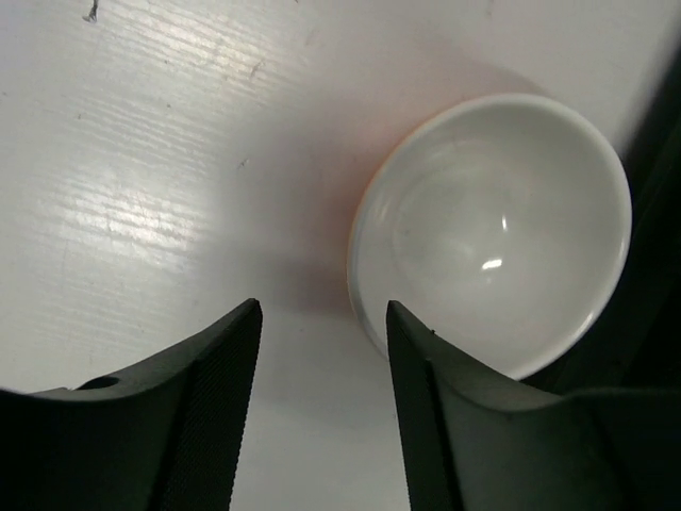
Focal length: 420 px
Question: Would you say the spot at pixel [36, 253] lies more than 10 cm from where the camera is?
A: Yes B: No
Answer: A

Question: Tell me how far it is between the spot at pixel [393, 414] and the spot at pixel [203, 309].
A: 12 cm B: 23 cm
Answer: A

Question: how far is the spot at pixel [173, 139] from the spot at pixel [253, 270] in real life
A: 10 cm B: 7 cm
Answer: B

